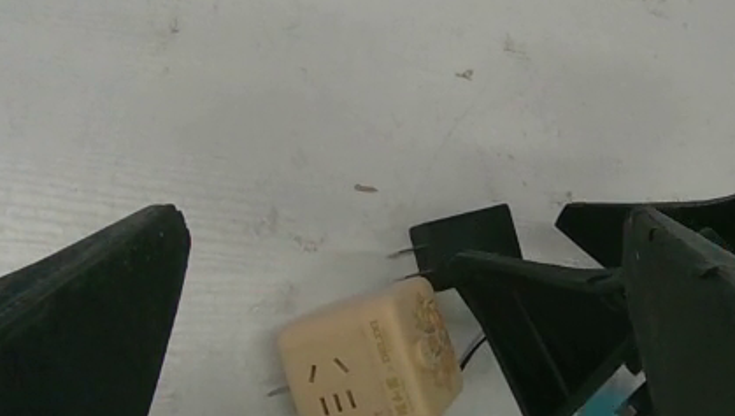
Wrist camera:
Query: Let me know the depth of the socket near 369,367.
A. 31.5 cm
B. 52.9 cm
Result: A
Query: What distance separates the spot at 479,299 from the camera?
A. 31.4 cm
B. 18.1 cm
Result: A
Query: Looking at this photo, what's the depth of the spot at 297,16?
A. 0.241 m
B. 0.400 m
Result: B
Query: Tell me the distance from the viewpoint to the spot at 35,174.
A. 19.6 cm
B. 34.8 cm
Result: B
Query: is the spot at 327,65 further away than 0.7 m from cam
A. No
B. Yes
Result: A
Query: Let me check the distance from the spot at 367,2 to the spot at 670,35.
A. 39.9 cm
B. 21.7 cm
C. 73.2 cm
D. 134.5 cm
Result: B
